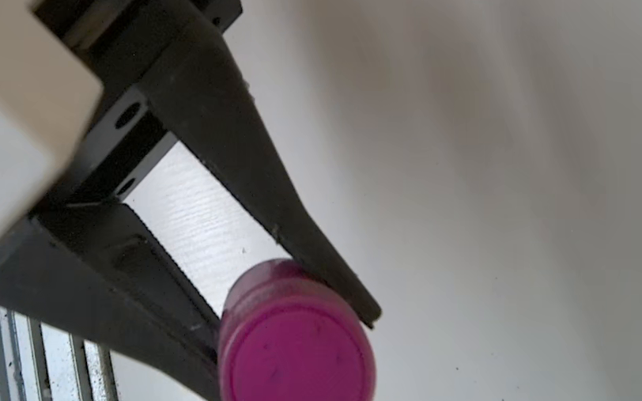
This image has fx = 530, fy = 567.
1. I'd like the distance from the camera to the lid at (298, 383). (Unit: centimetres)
11.7 centimetres
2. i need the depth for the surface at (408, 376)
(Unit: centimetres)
28.3 centimetres
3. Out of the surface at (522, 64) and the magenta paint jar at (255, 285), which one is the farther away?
the surface at (522, 64)
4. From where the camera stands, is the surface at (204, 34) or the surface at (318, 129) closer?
the surface at (204, 34)
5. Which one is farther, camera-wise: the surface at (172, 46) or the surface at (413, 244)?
the surface at (413, 244)
